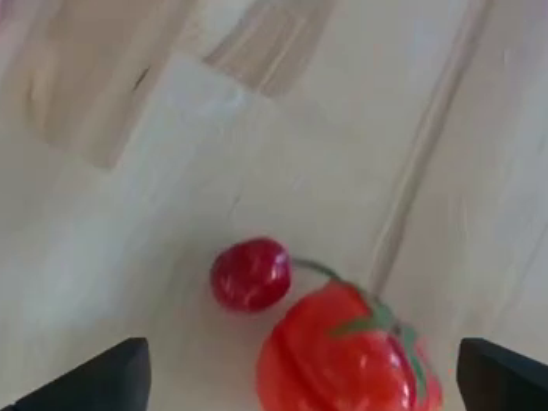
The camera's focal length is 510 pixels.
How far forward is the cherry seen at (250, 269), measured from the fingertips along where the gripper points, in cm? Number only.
5.8
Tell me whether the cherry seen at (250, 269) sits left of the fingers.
Yes
